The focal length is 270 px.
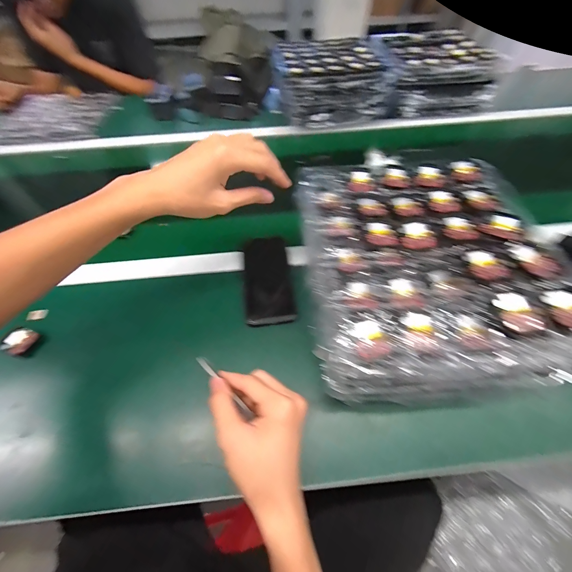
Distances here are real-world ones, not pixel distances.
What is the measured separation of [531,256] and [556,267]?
0.076 feet

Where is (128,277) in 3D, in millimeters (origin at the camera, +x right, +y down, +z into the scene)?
(-263, -15, 444)

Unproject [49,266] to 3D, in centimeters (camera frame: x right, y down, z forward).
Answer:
(-23.0, -1.9, 25.9)

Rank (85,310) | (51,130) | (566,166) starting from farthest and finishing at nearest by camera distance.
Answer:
(566,166)
(51,130)
(85,310)

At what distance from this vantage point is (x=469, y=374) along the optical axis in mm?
267

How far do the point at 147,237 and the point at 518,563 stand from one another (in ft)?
3.965

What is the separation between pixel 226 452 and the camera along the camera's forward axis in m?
0.244

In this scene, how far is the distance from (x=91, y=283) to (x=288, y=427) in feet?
1.278

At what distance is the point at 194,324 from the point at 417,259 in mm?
359

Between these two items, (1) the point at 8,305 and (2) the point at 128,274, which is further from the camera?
(2) the point at 128,274

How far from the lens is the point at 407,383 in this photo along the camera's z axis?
0.277m

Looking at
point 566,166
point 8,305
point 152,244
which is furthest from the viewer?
point 566,166

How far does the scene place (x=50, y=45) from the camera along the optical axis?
2.452 feet

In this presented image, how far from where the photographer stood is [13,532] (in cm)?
81.2

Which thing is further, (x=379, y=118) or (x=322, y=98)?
(x=379, y=118)

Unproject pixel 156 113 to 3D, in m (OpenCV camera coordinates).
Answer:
(-0.383, -0.510, 0.787)

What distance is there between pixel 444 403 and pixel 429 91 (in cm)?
78.4

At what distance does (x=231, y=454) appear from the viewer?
0.243m

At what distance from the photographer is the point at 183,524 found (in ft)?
1.340

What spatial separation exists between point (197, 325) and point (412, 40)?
995 millimetres

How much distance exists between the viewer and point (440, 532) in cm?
77.0

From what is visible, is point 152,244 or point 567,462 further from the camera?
point 567,462

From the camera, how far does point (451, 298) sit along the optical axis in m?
0.267
